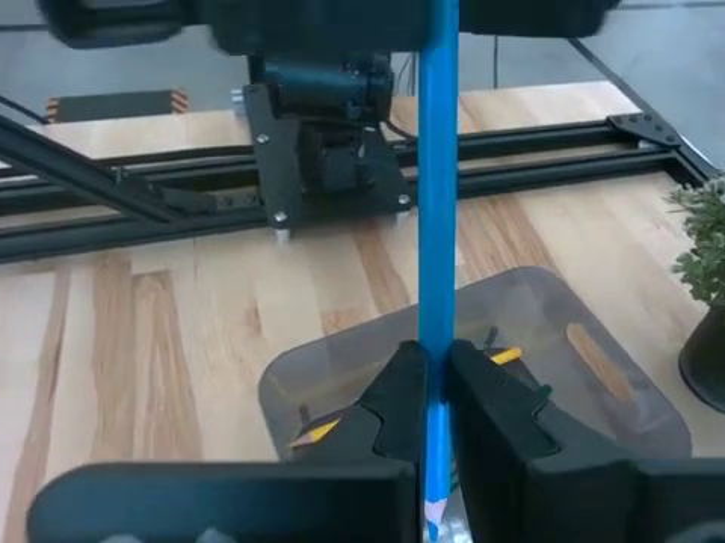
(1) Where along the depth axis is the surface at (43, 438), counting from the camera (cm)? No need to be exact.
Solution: The surface at (43, 438) is at a depth of 30 centimeters.
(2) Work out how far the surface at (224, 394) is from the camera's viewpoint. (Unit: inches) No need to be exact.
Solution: In camera coordinates, the surface at (224, 394) has a depth of 13 inches.
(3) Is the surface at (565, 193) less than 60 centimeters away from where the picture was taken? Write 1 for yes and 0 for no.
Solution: 1
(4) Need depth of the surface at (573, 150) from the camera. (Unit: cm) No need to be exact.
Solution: The z-distance from the camera to the surface at (573, 150) is 51 centimeters.
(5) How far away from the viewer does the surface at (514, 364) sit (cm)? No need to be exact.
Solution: Measured from the camera, the surface at (514, 364) is 35 centimeters away.
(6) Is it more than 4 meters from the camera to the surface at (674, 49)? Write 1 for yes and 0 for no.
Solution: 0
